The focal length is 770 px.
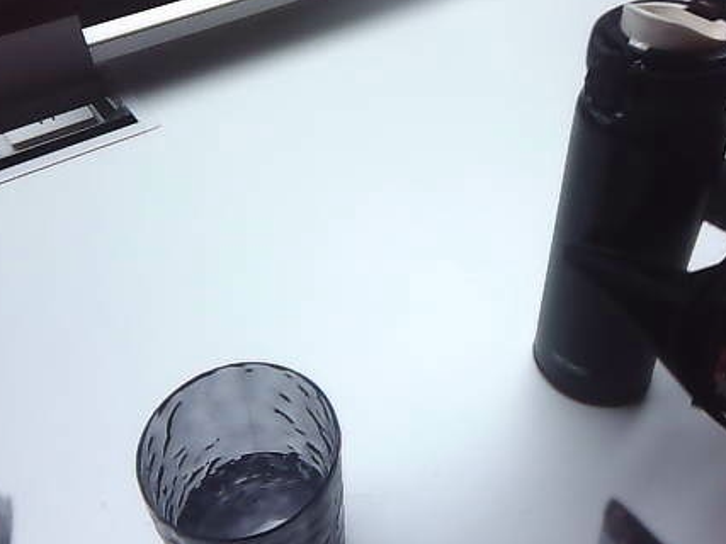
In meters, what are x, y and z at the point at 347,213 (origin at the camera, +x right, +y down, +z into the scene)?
(-0.011, -0.041, 0.537)

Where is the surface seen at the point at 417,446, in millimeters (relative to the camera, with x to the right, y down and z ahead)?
(28, 90, 408)

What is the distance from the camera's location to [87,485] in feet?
1.30

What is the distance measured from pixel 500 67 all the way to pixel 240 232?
0.29 meters

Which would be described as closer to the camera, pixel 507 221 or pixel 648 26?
pixel 648 26

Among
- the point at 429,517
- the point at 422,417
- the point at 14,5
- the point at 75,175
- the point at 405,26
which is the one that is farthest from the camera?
the point at 405,26

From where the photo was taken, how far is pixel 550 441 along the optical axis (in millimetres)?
408

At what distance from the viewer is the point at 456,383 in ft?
1.43

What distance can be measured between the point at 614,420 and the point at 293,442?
0.17 meters

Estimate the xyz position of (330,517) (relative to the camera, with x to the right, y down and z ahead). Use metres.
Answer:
(-0.012, 0.095, 0.307)

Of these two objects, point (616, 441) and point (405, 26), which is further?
point (405, 26)

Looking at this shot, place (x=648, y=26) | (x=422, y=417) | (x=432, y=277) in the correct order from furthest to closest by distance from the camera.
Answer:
1. (x=432, y=277)
2. (x=422, y=417)
3. (x=648, y=26)

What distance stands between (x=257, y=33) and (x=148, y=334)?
0.37 metres

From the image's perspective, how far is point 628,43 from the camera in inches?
11.38

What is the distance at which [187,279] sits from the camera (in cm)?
49.6

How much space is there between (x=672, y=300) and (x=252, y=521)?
0.22m

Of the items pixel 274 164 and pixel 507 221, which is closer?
pixel 507 221

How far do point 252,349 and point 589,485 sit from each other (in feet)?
0.65

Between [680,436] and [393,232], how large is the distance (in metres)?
0.22

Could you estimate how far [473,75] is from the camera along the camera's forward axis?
660 mm

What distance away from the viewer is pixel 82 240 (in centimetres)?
52.5

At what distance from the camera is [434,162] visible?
1.886 feet

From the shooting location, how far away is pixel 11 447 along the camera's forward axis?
1.359 feet
